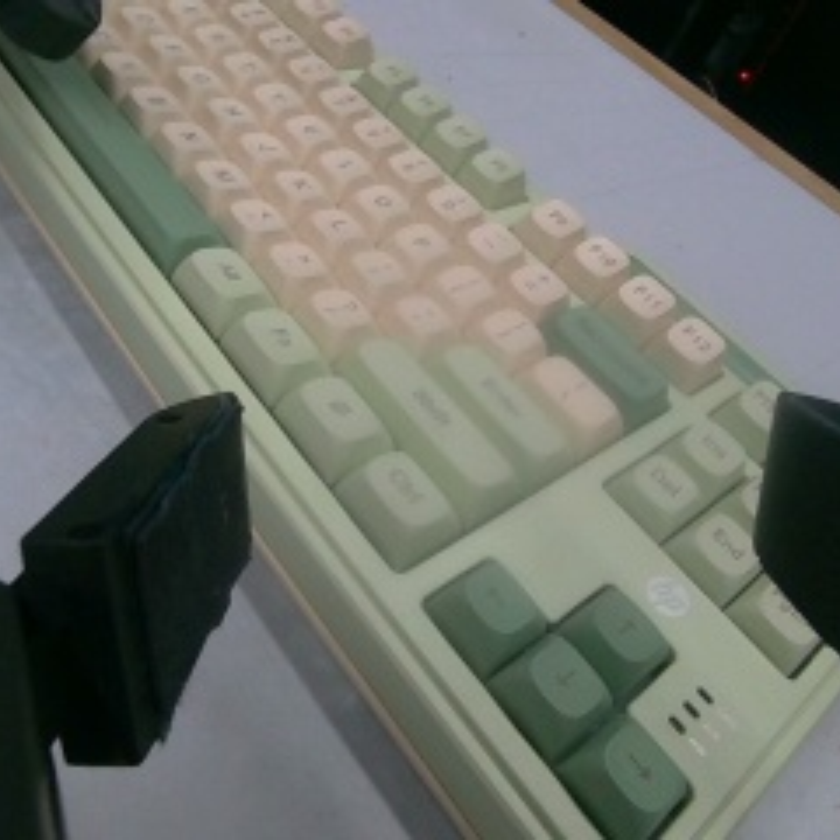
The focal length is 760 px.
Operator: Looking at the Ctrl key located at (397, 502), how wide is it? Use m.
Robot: around 0.017 m
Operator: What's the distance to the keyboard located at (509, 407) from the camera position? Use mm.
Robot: around 180 mm
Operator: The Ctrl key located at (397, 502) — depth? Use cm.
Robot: around 15.3 cm
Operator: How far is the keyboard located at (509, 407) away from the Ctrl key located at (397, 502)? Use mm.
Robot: around 41 mm
